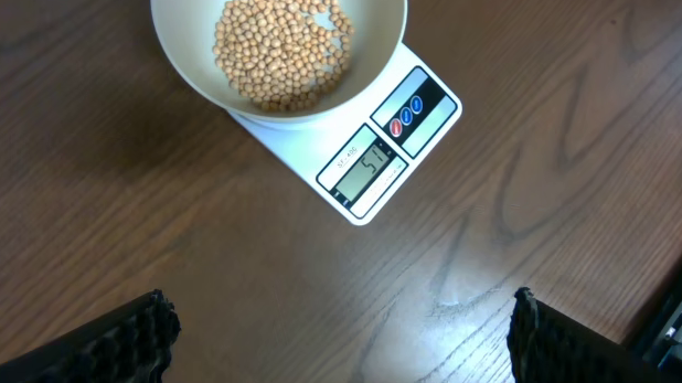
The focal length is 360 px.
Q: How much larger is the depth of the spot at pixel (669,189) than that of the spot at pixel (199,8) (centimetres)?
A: By about 9.1 cm.
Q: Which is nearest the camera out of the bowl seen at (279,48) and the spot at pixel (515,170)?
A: Going with the bowl seen at (279,48).
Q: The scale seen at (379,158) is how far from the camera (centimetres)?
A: The scale seen at (379,158) sits about 31.8 cm away.
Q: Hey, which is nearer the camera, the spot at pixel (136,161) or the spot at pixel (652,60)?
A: The spot at pixel (136,161) is nearer.
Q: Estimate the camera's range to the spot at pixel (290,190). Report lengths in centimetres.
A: It's roughly 32.7 cm from the lens.
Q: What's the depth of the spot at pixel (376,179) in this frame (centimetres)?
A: Maybe 31.7 cm.
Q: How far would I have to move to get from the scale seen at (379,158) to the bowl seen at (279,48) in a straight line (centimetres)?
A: Straight line: 12.3 cm.
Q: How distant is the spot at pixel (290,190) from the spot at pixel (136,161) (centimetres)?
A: Around 13.9 cm, point to point.
